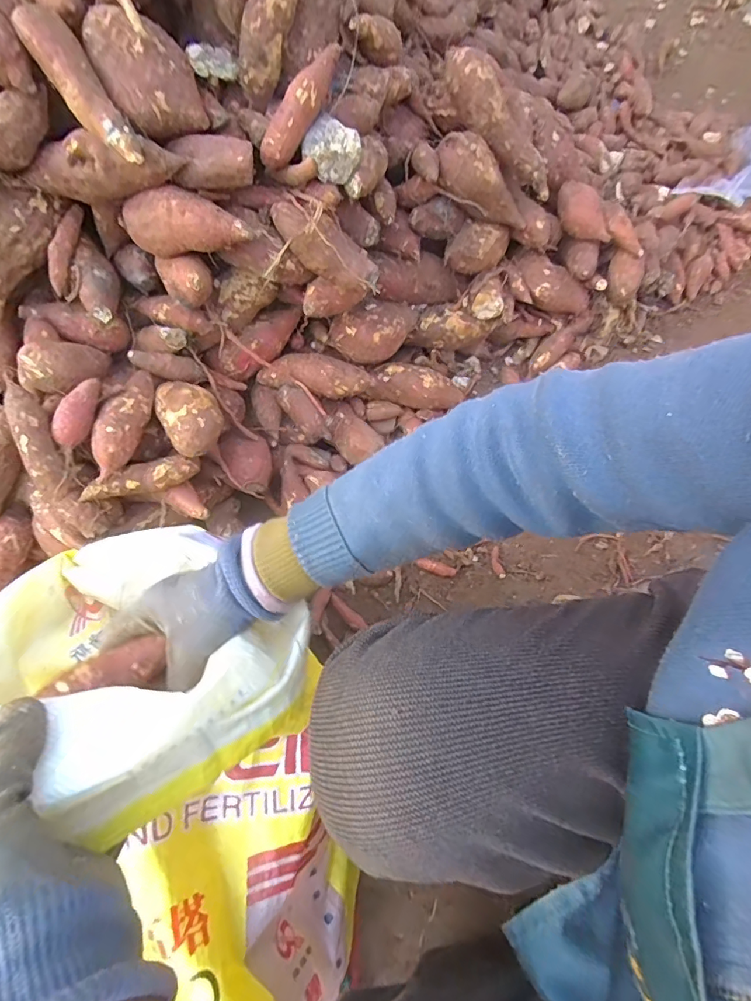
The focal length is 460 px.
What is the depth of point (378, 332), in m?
0.64
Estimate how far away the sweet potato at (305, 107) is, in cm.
45.8
